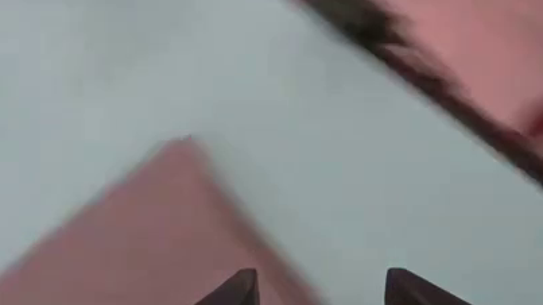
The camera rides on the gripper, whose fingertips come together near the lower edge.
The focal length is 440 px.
- Sideways, where's the cloth at pixel [159, 242] compared to the fingertips?
A: right: 10 centimeters B: left: 10 centimeters
- B
- How far in front of the tool tip does the cloth at pixel [159, 242] sit along the gripper's pointing direction, ignoring sideways offset?
A: 19 centimeters B: 33 centimeters
- A
